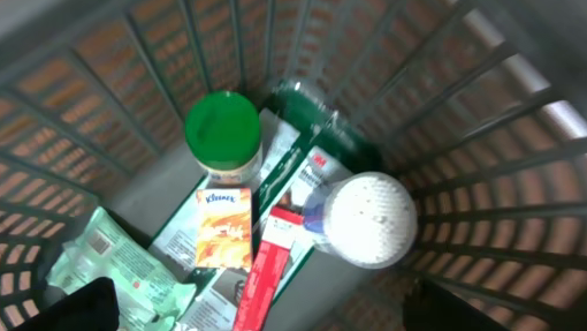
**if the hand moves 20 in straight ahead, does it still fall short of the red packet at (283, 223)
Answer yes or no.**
No.

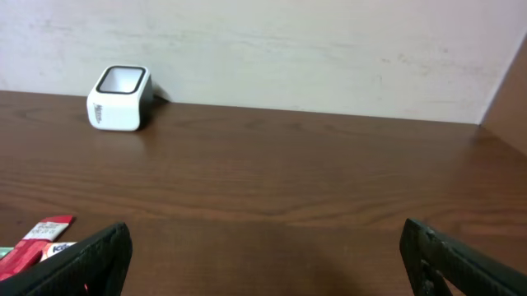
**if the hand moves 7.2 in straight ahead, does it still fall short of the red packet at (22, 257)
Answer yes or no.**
No.

